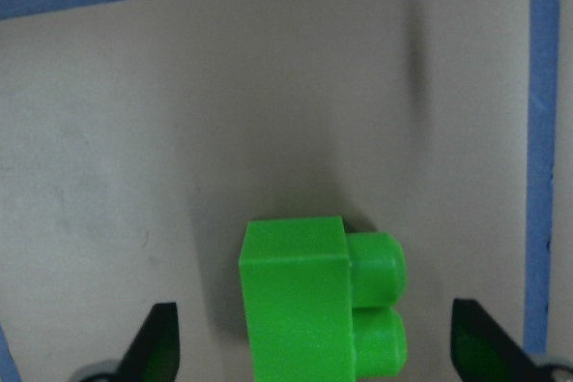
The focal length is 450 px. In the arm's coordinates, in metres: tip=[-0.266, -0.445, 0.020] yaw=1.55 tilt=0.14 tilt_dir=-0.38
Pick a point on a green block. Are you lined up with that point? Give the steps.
Green block: pixel (323, 285)
Going straight down, the gripper lands at: (312, 311)
Gap right in the image ≈ 0.004 m
Gap up in the image ≈ 0.012 m
Image right, in the arm's axes = (cos(yaw), sin(yaw)) = (cos(1.55), sin(1.55)) = (0.021, 1.000)
Image up, in the arm's axes = (-sin(yaw), cos(yaw)) = (-1.000, 0.021)
Move = gap right × image right + gap up × image up = 0.004 × (0.021, 1.000) + 0.012 × (-1.000, 0.021) = (-0.012, 0.004) m
Goal = tip + move = (-0.266, -0.445) + (-0.012, 0.004) = (-0.278, -0.441) m
Distance to move = √((-0.012)² + 0.004²) = 0.013 m
Lined up (within 0.02 m)? 0.013 < 0.02, so yes
